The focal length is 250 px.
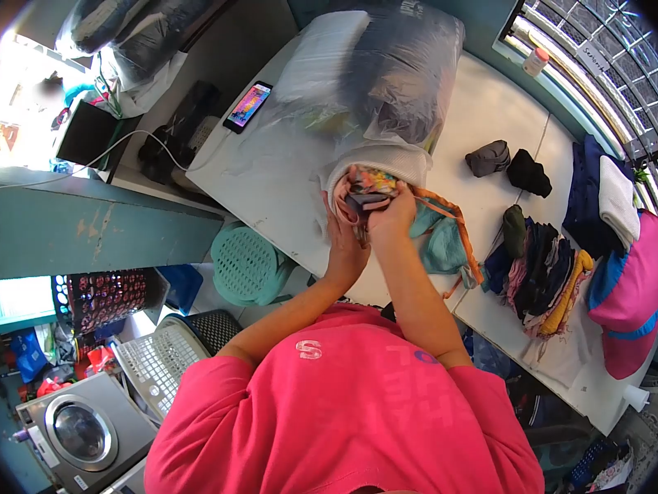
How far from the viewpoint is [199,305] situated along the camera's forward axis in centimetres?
150.0

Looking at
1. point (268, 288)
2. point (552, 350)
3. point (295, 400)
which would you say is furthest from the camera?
point (268, 288)

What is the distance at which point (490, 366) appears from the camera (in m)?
0.79

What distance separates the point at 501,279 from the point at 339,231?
39.8 cm

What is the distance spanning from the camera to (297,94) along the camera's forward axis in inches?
15.05

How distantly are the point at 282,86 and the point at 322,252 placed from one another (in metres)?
0.36

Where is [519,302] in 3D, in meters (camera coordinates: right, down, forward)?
(0.426, 0.120, 0.436)

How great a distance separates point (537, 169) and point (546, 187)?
1.97 inches

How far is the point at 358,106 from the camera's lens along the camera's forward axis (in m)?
0.32

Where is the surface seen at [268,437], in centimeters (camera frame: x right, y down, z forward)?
(-4.8, 15.0, 15.4)

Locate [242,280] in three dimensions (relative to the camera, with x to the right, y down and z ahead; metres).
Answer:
(-0.325, 0.124, 0.900)

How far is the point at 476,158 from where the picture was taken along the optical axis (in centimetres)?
47.2

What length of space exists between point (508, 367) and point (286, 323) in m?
0.94

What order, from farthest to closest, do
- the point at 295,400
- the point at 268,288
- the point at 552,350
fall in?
the point at 268,288 > the point at 552,350 > the point at 295,400

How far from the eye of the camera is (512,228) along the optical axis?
0.46 m

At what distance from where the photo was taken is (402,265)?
1.100 ft

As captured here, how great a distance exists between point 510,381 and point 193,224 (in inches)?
69.76

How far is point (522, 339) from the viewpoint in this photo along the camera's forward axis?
478mm

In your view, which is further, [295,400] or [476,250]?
[476,250]

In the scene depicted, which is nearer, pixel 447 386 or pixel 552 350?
pixel 447 386

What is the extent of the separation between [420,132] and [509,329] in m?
0.51

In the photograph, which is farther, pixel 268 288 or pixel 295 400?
pixel 268 288

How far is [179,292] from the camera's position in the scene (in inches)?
59.61
